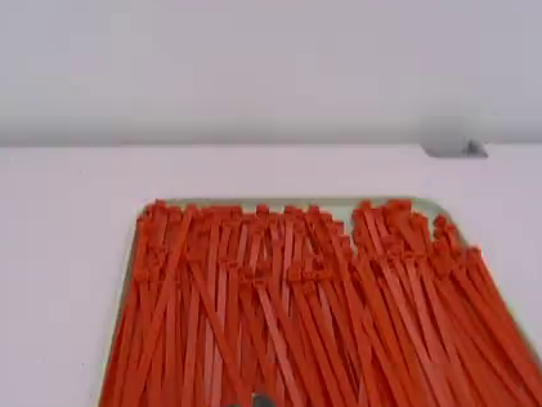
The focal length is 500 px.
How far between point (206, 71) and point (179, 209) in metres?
0.176

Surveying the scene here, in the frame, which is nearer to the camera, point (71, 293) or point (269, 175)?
point (71, 293)

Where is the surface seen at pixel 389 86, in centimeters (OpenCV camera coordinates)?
(12.5, -12.3, 55.3)

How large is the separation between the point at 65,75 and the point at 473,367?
1.490ft

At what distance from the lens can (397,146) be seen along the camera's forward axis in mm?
565

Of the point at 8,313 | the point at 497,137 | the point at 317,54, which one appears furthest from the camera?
the point at 497,137

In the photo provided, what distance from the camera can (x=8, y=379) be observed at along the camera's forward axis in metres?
0.274

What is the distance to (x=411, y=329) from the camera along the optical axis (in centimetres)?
31.6

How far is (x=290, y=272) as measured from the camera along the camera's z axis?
0.352 m

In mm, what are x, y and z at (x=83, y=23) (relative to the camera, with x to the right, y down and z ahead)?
(-181, -173, 489)

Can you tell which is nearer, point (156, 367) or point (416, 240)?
point (156, 367)

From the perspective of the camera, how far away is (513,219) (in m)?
0.451

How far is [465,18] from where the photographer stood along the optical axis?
0.524 metres

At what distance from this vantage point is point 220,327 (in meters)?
0.308

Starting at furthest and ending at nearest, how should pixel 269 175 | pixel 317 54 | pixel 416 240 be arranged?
pixel 317 54 → pixel 269 175 → pixel 416 240

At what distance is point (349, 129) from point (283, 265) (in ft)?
0.843

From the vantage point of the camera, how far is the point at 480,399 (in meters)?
0.278

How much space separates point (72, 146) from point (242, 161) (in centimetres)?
18.2

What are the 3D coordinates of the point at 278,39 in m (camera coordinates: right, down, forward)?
(0.007, -0.163, 0.516)

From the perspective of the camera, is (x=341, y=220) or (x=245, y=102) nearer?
(x=341, y=220)

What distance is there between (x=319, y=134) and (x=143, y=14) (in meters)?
0.221

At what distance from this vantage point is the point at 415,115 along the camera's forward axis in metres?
0.572

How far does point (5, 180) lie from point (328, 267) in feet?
1.019
